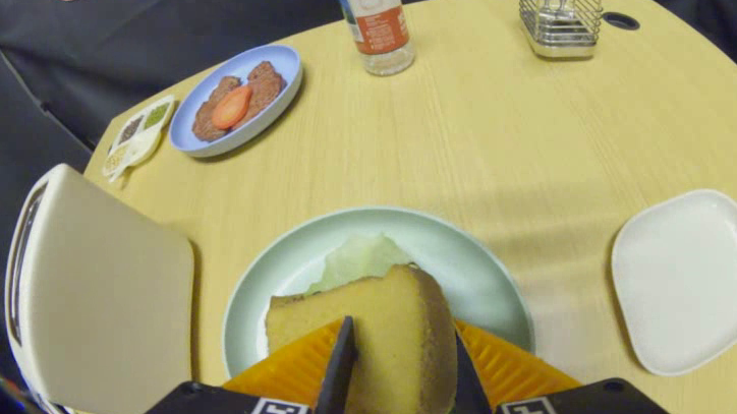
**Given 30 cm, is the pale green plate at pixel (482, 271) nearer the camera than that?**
Yes.

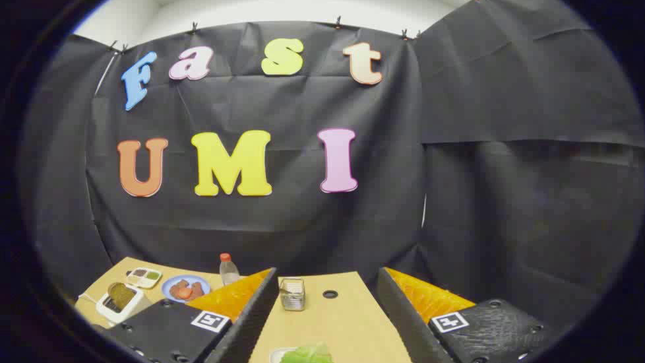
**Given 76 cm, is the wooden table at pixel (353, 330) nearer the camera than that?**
Yes.

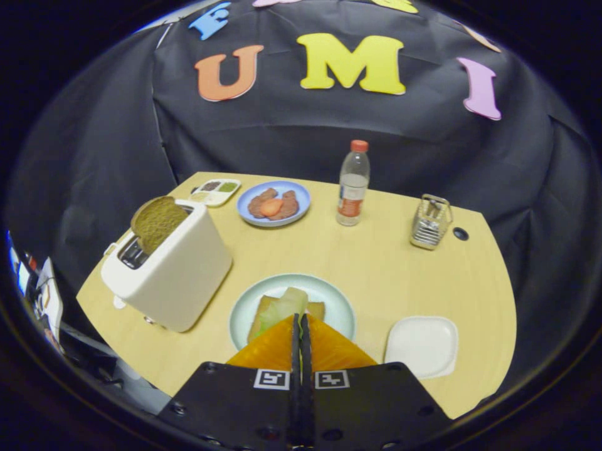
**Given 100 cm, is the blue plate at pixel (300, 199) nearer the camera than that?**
Yes.

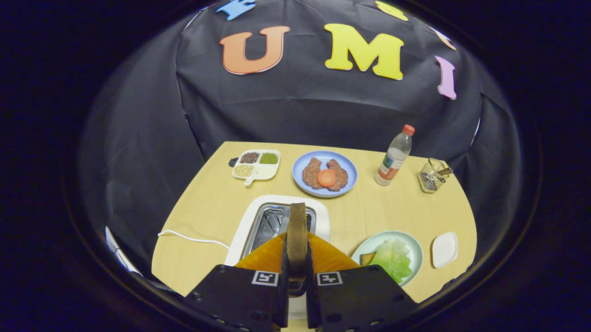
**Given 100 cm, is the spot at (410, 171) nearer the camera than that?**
Yes.

